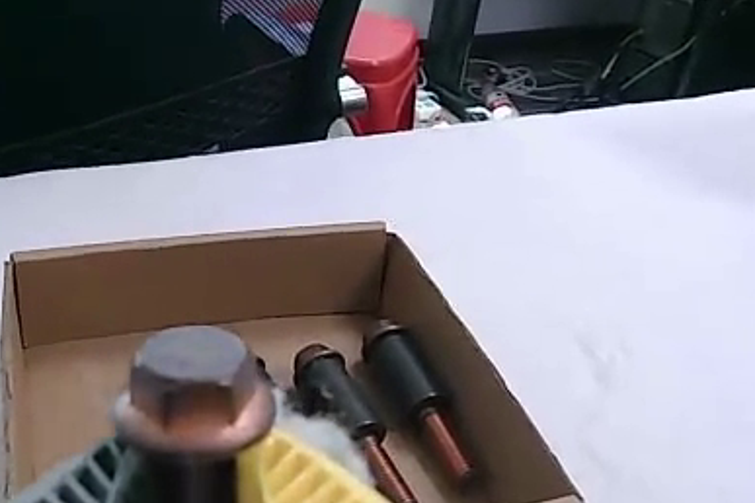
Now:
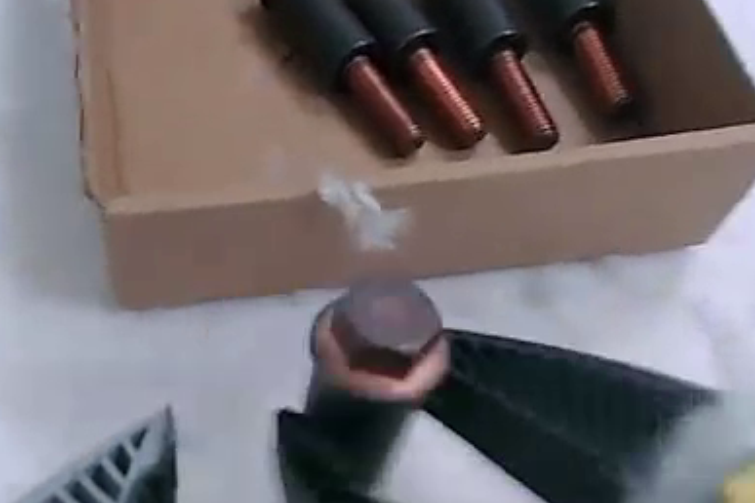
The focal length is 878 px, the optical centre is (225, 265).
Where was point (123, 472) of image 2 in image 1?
on the gripper
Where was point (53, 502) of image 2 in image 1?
on the gripper
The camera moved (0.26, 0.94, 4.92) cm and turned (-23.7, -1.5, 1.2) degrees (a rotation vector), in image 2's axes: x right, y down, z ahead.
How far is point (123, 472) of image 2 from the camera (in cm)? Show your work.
Match in image 1: it moves with the camera, so can't triangulate
Depth by eye: about 11.8 cm
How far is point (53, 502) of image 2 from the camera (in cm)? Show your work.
Match in image 1: it moves with the camera, so can't triangulate
Depth by eye: about 10.7 cm
